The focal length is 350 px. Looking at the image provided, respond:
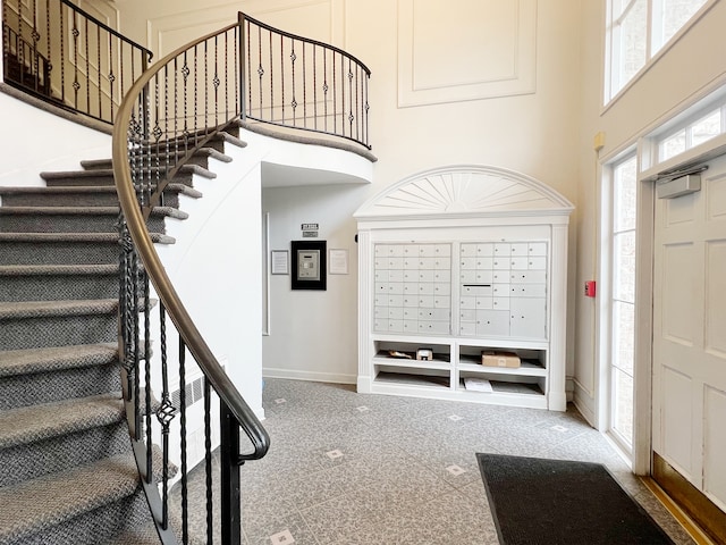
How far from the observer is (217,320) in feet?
8.71

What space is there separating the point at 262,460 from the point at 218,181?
6.78 feet

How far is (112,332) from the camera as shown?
1.69 meters

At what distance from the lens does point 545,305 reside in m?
3.33

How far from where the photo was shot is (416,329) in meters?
3.67

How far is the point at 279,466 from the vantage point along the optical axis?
2420 mm

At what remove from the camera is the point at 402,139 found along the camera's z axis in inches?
161

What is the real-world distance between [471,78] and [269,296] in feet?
11.3

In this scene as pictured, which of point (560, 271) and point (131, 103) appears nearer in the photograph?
point (131, 103)

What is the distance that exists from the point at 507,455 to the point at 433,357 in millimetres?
1363

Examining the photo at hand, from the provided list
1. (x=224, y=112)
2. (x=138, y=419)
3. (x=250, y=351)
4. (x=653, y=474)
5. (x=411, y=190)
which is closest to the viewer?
(x=138, y=419)

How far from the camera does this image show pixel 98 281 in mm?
1854

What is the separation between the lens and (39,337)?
1.60m

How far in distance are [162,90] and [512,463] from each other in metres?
5.83

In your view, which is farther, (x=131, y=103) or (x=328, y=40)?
(x=328, y=40)

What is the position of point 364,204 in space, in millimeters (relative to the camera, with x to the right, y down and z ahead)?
(18, -720, 3768)

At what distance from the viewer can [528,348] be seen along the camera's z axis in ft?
11.1

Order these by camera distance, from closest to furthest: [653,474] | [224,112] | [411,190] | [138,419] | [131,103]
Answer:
[138,419] < [131,103] < [653,474] < [411,190] < [224,112]

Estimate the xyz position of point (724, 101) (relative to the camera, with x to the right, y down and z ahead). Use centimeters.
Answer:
(177, -84, 173)

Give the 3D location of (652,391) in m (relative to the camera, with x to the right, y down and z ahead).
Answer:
(1.87, 0.76, 2.28)

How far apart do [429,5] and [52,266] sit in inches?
170

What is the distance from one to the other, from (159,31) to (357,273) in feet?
14.1

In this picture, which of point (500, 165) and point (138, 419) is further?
point (500, 165)
